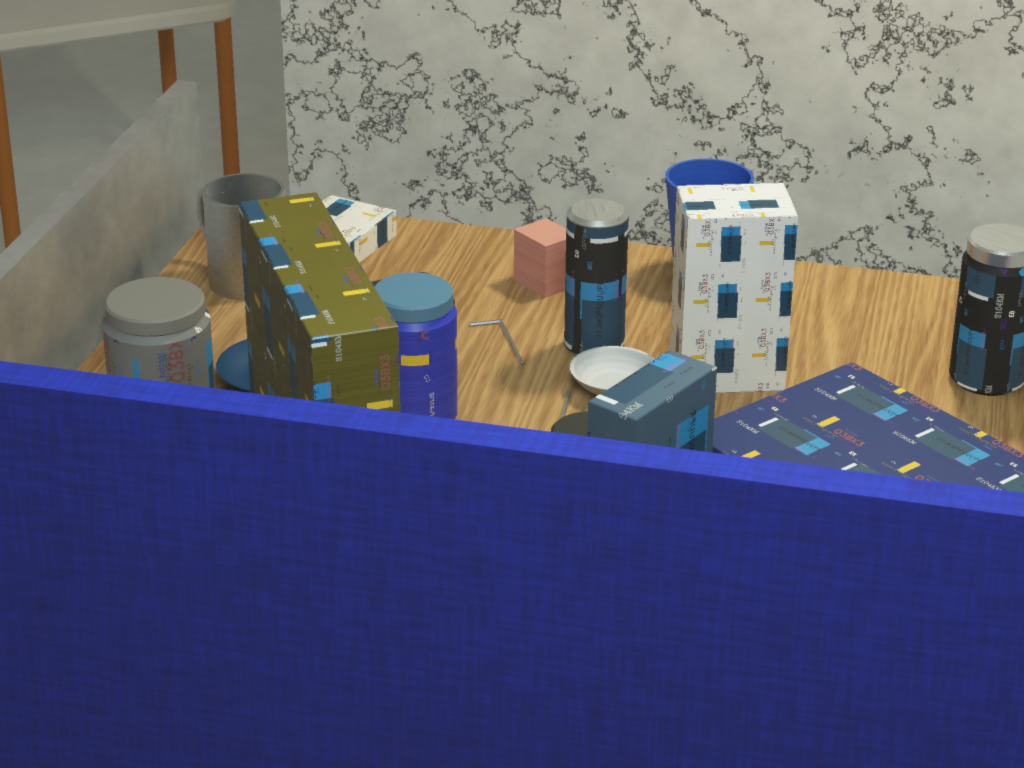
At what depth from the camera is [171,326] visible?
177.0cm

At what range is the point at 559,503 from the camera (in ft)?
3.363

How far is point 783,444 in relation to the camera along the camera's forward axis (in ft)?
5.470

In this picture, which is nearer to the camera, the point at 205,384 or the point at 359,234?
the point at 205,384

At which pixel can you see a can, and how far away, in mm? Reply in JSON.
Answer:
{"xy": [595, 275], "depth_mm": 1881}

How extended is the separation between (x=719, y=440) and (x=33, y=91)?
309.9 cm

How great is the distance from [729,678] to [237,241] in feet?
3.416

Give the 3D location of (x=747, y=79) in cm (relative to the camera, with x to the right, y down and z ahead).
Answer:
(24.1, -31.1, 226.2)

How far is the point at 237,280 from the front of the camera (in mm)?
2012

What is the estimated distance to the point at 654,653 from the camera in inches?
41.47

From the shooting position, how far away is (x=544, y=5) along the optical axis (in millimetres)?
2277

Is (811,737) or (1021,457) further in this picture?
(1021,457)

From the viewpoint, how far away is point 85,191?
1.949 m

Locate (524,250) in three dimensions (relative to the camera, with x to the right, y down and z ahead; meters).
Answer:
(0.011, -0.123, 2.032)

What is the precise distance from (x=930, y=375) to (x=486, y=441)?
0.959 m

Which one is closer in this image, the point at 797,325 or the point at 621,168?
the point at 797,325

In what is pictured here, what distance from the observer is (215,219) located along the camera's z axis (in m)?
1.991

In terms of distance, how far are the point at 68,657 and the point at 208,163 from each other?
3.104 meters

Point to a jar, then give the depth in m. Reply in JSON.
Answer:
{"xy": [159, 332], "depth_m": 1.769}
